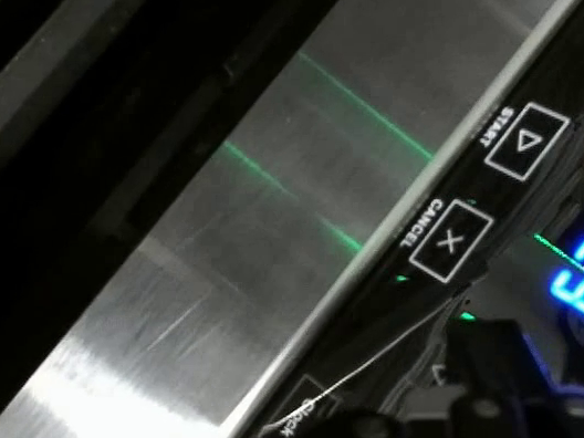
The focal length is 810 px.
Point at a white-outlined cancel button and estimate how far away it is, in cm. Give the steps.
Pixel: (451, 240)
Edge pixels: (427, 273), (475, 208)
Apparent size = √((475 - 427)² + (273 - 208)²) = 81 px
True size ≈ 1.9 cm
Distance from the camera = focal length × true size / apparent size = 810 × 1.9 / 81 = 19.0 cm
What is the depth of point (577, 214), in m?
0.183
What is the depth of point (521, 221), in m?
0.187
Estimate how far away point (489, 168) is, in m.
0.195
